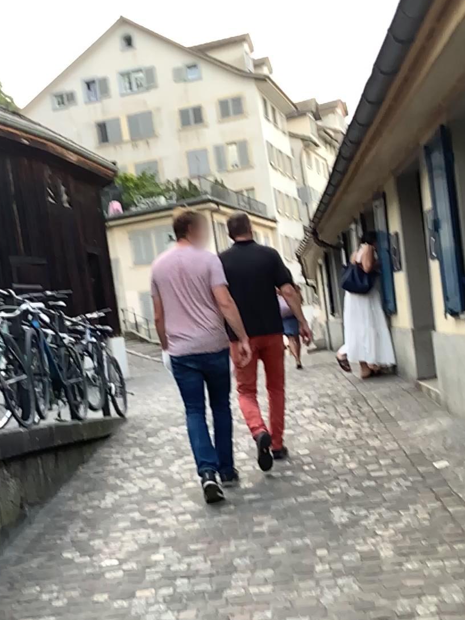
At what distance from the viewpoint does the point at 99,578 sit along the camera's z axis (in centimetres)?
447

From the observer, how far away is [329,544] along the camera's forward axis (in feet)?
15.0

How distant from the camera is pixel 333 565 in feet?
13.9

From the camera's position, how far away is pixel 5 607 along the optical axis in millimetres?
4186

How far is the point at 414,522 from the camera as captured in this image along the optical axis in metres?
4.71
